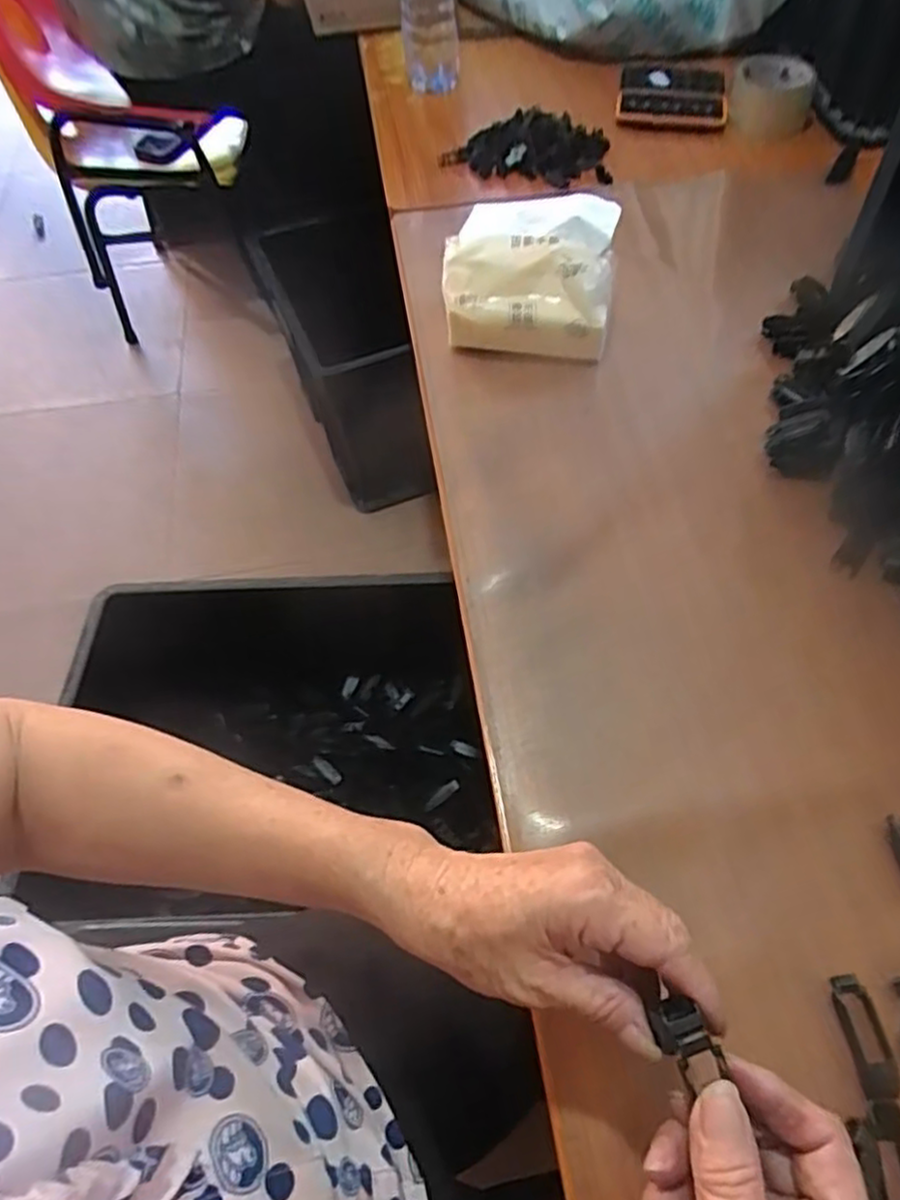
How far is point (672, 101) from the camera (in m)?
0.83
